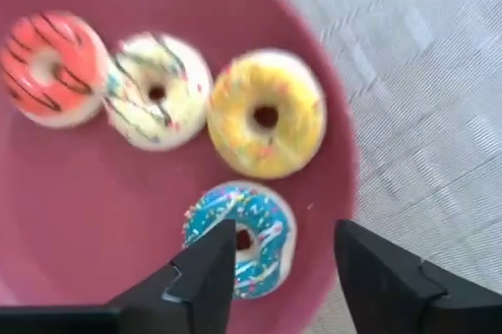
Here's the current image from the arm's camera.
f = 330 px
Input: If the tiny red donut at (53, 51) were exchanged with the yellow donut at (267, 79), would the tiny red donut at (53, 51) have to travel leftward in the camera's view?
Output: No
Input: Tap the tiny red donut at (53, 51) on its right side, camera view. Does the tiny red donut at (53, 51) end up closer or farther, relative to the tiny blue donut at (240, 201)?
Output: Farther
Input: Pulling a blind down over this picture from the top, which disappears first: the tiny blue donut at (240, 201) or the yellow donut at (267, 79)?
Output: The yellow donut
